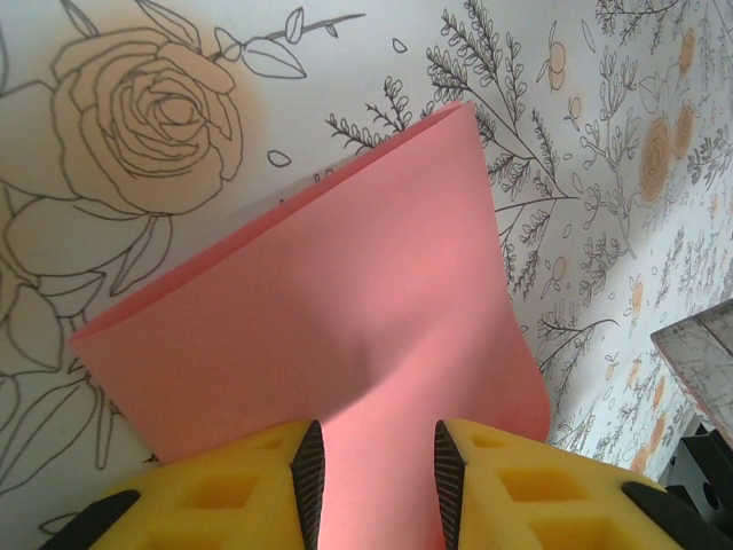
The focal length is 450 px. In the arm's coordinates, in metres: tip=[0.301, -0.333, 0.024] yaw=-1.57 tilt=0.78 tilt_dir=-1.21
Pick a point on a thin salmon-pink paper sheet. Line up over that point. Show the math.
Thin salmon-pink paper sheet: pixel (352, 309)
Going straight down, the gripper lands at: (352, 423)
Gap right in the image ≈ 0.000 m
Gap up in the image ≈ 0.027 m
Image right, in the arm's axes = (cos(yaw), sin(yaw)) = (cos(-1.57), sin(-1.57)) = (0.001, -1.000)
Image up, in the arm's axes = (-sin(yaw), cos(yaw)) = (1.000, 0.001)
Move = gap right · image right + gap up · image up = 0.000 · (0.001, -1.000) + 0.027 · (1.000, 0.001) = (0.027, 0.000) m
New position = tip + move = (0.301, -0.333) + (0.027, 0.000) = (0.328, -0.333) m
Length of the move = √(0.027² + 0.000²) = 0.027 m
Lined up already (within 0.02 m)? 0.027 ≥ 0.02, so no
